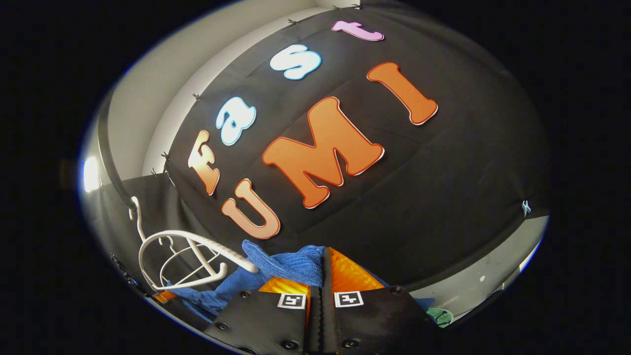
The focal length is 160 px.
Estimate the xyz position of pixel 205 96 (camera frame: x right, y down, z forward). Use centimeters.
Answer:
(-65.0, -56.2, 62.1)

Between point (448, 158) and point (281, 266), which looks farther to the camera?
point (448, 158)

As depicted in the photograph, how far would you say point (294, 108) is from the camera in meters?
0.539

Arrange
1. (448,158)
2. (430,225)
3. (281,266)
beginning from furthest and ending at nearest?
1. (430,225)
2. (448,158)
3. (281,266)

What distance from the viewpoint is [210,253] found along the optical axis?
25.97 inches

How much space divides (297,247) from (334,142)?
1.700ft

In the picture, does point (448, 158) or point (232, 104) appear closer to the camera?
point (448, 158)

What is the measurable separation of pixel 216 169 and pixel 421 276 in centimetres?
129.3

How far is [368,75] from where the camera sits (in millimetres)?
443

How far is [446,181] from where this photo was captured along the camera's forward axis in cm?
45.6

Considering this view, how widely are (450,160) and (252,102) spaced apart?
0.857 m

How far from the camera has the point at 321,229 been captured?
0.603 m

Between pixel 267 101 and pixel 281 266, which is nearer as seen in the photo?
pixel 281 266

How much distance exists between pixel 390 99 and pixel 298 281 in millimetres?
609

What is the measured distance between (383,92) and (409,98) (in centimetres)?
10.1

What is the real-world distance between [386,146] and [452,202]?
0.396 meters

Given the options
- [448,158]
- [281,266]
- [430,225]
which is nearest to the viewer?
[281,266]

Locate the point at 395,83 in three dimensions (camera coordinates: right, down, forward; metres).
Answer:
(0.291, -0.409, 0.424)

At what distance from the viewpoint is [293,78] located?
20.37 inches

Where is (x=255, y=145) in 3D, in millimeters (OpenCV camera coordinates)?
(-248, -165, 592)

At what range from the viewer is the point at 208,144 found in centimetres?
62.9

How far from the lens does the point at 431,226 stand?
51.4 centimetres

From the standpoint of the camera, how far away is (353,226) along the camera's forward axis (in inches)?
22.74
